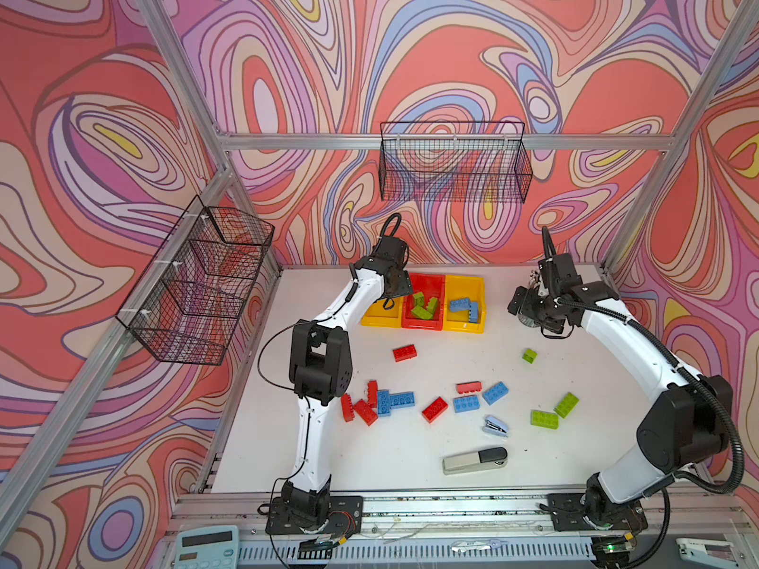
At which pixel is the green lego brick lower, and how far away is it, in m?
(548, 420), 0.867 m
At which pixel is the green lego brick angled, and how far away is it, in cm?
(569, 402), 89.5 cm
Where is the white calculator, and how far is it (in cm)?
(197, 546), 69.3 cm
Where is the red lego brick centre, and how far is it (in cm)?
(437, 407), 89.3 cm
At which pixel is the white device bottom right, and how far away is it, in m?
(700, 552), 0.684 m
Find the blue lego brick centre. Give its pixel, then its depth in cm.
(467, 403), 90.2 cm
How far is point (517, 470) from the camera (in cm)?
81.4
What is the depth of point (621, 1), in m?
0.742
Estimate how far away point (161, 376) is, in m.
0.739
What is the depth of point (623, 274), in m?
1.214
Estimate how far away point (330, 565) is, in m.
0.690
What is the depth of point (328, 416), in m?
0.601
